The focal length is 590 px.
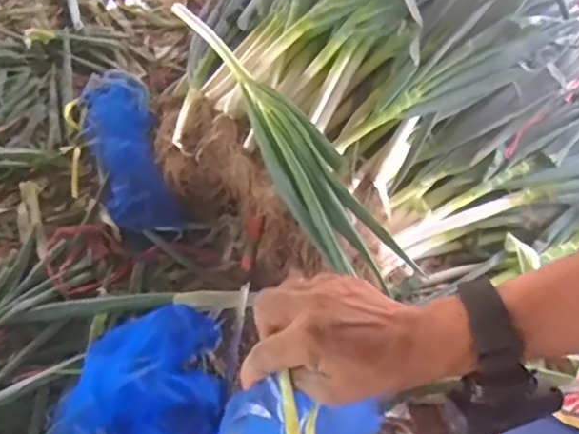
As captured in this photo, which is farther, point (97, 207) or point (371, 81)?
point (97, 207)

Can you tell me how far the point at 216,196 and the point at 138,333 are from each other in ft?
1.103

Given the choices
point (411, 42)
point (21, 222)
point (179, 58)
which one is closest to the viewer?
point (411, 42)

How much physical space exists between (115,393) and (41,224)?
0.482 meters

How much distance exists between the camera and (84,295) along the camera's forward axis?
50.12 inches

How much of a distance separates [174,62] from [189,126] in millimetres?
379

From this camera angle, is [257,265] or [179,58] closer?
[257,265]

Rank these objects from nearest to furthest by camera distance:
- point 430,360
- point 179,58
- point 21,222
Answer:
point 430,360 < point 21,222 < point 179,58

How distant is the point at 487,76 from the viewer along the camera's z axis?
1187 millimetres

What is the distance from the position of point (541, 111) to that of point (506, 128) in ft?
0.284

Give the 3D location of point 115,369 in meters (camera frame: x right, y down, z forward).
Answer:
(-0.324, 0.285, 1.108)

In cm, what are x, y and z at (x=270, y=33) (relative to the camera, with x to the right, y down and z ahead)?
(-4.0, -39.7, 128.2)

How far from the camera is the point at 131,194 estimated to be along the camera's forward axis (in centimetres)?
135.2

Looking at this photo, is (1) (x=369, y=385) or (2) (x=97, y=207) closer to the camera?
(1) (x=369, y=385)

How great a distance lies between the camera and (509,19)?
1.158m

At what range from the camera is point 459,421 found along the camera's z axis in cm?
36.3

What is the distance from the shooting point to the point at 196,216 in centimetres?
133.2

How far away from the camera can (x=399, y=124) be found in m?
1.191

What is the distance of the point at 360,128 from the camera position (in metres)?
1.182

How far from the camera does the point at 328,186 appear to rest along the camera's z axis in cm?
113.6

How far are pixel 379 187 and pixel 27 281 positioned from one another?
782 mm

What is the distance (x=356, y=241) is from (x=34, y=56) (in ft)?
3.426

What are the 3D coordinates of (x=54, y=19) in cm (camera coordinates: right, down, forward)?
(-65.5, -55.2, 167.5)
